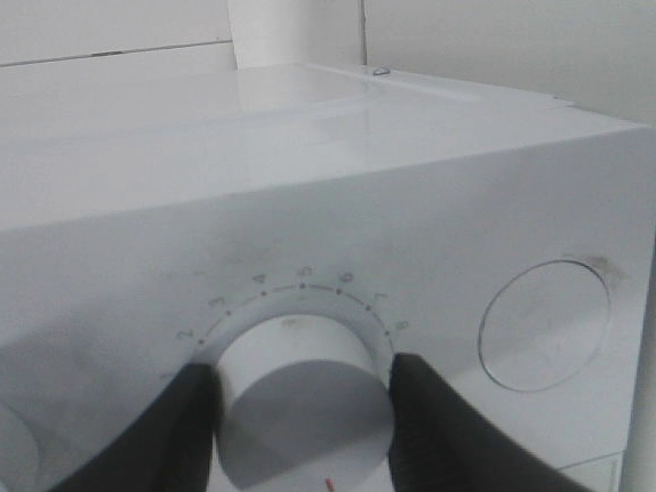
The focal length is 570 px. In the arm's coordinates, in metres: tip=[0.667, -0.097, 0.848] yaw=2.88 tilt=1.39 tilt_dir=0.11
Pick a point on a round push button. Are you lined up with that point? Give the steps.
Round push button: pixel (542, 325)
Going straight down, the gripper lands at: (314, 445)
Error right in the picture ≈ -0.018 m, ignoring height (the point only appears right of the landing spot because of the viewpoint)
Error up in the picture ≈ 0.003 m
Picture right, in the arm's axes = (cos(yaw), sin(yaw)) = (cos(2.88), sin(2.88)) = (-0.966, 0.259)
Picture up, in the arm's axes = (-sin(yaw), cos(yaw)) = (-0.259, -0.966)
Move = error right * picture right + error up * picture up = -0.018 * (-0.966, 0.259) + 0.003 * (-0.259, -0.966) = (0.017, -0.008) m
Target = tip + move = (0.667, -0.097) + (0.017, -0.008) = (0.684, -0.105) m
Length of the move = sqrt(0.017^2 + (-0.008)^2) = 0.019 m
Lined up (within 0.02 m)? 0.019 < 0.02, so yes
